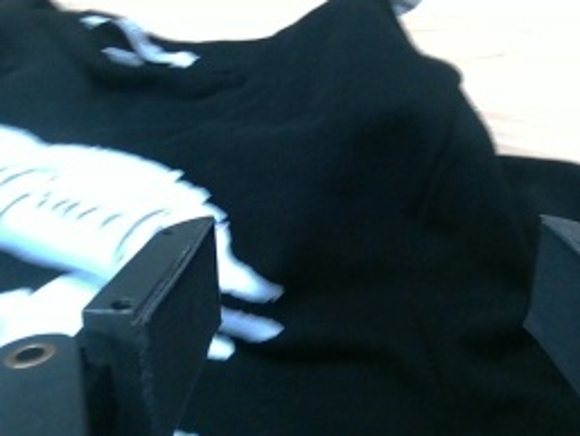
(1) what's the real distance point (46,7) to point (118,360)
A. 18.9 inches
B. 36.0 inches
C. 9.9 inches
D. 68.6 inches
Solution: C.
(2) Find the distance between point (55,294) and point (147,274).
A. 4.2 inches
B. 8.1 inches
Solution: A.
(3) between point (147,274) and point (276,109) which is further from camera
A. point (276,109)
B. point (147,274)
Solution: A.
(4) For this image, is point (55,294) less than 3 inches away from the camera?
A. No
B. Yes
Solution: A.
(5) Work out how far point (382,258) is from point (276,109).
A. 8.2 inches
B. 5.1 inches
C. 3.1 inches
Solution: C.
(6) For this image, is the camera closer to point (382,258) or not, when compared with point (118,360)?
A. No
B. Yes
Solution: A.
